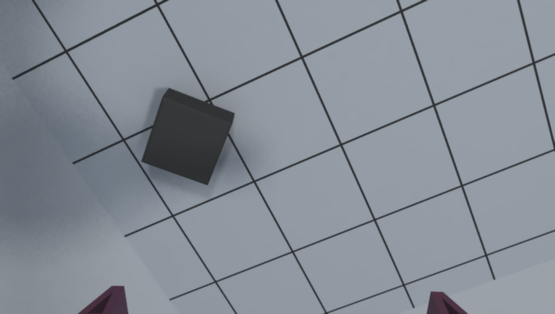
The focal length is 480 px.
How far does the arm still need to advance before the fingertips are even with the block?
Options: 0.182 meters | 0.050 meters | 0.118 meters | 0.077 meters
0.118 meters
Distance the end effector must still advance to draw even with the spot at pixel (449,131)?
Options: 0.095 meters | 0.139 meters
0.139 meters
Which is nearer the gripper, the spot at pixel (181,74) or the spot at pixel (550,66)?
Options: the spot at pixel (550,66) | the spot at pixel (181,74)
the spot at pixel (181,74)
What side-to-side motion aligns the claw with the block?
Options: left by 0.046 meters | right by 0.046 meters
left by 0.046 meters
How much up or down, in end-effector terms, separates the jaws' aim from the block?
Up by 0.004 meters
